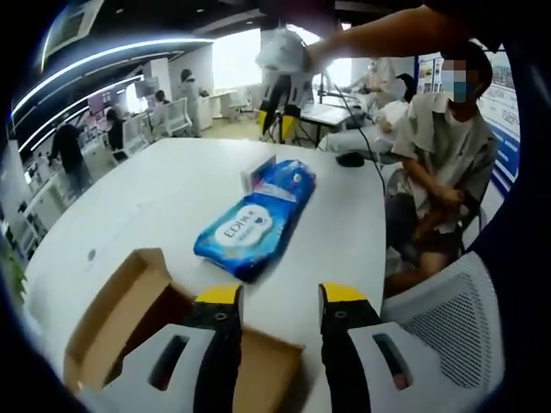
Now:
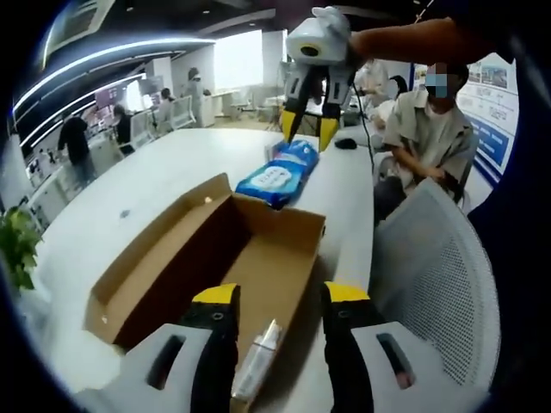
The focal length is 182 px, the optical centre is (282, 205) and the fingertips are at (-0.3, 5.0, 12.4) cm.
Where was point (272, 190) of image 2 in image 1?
[241, 253]
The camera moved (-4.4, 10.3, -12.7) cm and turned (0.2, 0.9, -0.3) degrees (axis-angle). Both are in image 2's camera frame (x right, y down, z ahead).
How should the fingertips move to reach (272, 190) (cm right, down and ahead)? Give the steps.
Same point in image 1: (241, 253)
Lens distortion: small
Corrected for the turn = (241, 253) rotated by (-0.2, -0.9, 0.3) degrees = (238, 254)
Shift in y = 254 - 190 = 64 px
Pixels from centre = 254 - 205 = 49 px
Depth = (focal length * move down - pixels from centre * move ahead) / shift = (182 * 10.3 - 49 * (-12.7)) / 64 = (1874.6 - (-622.3)) / 64 = 2496.9 / 64 = 39.0 cm
Right of the camera = (x - centre x) * depth / focal length = (272 - 282) * 39.0 / 182 = -2.1 cm
Down from the camera = (y - centre y) * depth / focal length = (190 - 205) * 39.0 / 182 = -3.2 cm
Offset = (right, down, depth) - fingertips = (-2.1, -3.2, 39.0) - (-0.3, 5.0, 12.4) = (-1.8, -8.2, 26.6) cm
Would the fingertips close on that exact spot? no
